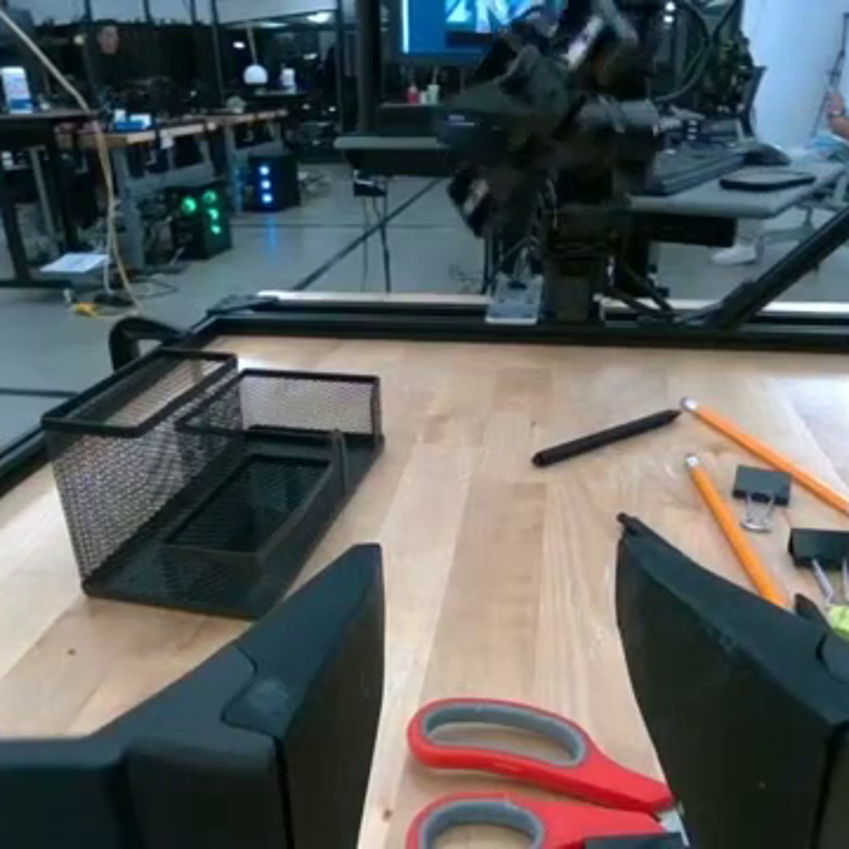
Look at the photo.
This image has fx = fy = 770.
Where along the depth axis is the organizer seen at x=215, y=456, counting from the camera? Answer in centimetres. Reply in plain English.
I'd say 42.0 centimetres.
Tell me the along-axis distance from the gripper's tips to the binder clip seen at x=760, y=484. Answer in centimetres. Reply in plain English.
32.1 centimetres from the fingertips.
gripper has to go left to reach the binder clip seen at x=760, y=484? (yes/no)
No.
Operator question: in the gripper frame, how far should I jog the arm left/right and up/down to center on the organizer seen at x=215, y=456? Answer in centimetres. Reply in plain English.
It's 12.5 centimetres left and 10.1 centimetres down in the gripper's frame.
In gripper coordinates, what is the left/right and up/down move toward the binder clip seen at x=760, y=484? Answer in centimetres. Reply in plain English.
Go 19.0 centimetres right and 13.0 centimetres down.
